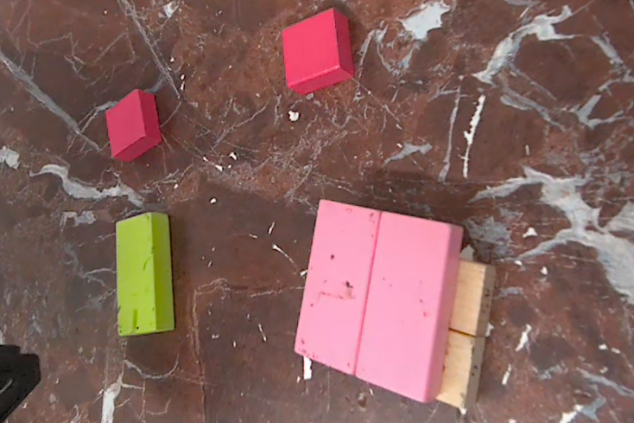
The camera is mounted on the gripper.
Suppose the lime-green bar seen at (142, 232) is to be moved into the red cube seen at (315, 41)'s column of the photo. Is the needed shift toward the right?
Yes.

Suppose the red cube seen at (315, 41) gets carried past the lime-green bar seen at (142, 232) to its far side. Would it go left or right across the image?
Left.

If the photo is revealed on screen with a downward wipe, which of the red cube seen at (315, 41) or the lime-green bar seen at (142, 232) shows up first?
The red cube.

